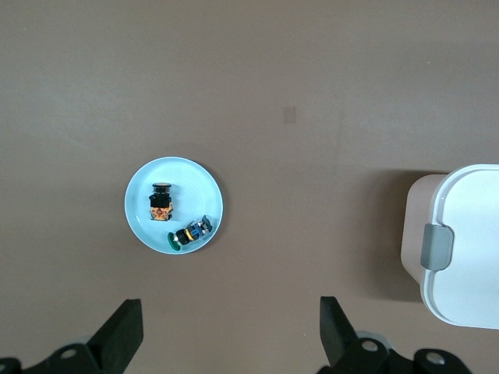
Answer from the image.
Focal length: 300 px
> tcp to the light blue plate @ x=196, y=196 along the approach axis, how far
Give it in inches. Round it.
16
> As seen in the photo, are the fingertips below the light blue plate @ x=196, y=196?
yes
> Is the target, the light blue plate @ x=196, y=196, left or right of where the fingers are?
left
